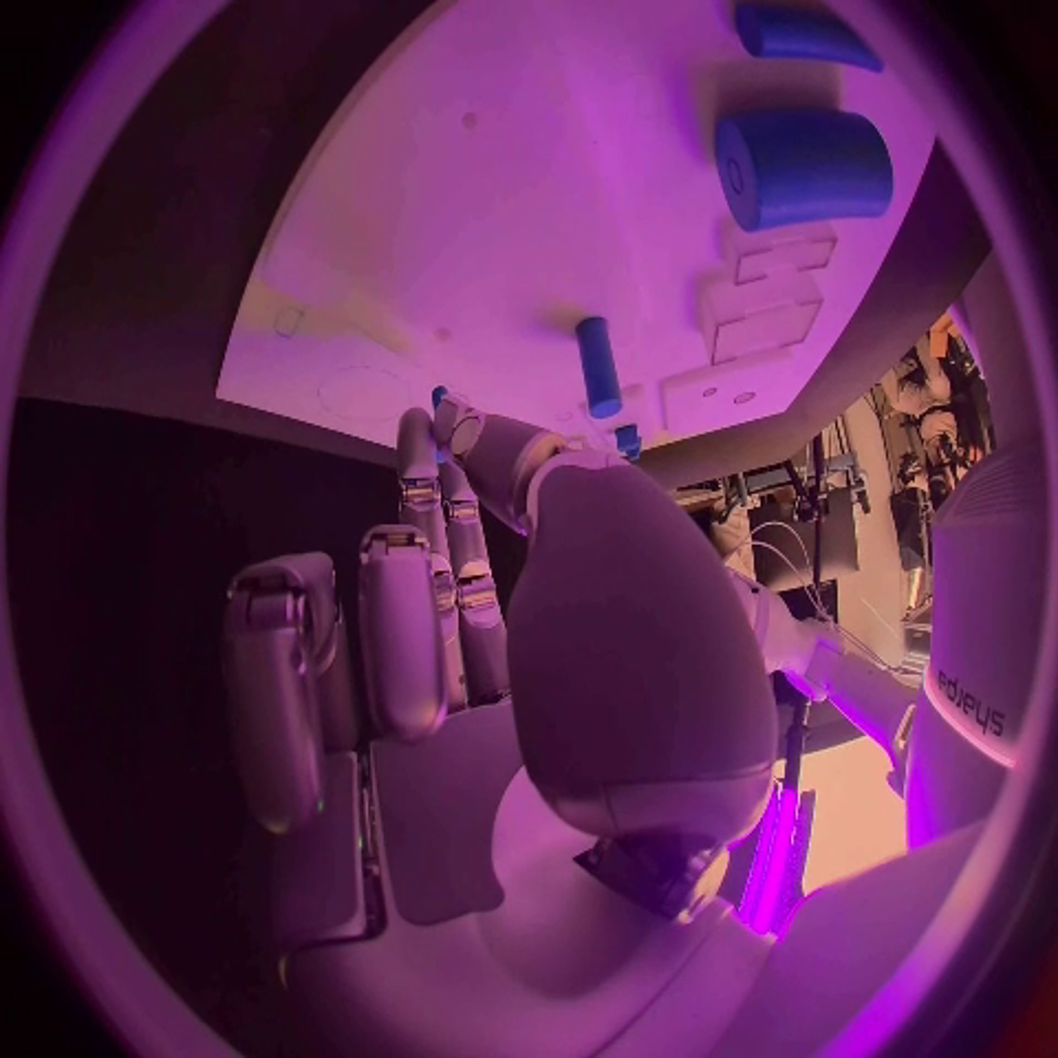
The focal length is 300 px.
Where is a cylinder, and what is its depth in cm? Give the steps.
Location: (596, 358)
Edge pixels: (591, 317), (606, 415)
Span in the image = sqrt((606 - 591)**2 + (415 - 317)**2) = 99 px
Physical span ~ 4.3 cm
Distance = focal length * physical span / span in the image = 300 * 4.3 / 99 = 13.0 cm
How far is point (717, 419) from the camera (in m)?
0.273
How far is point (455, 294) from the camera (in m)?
0.115
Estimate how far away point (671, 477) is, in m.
0.542
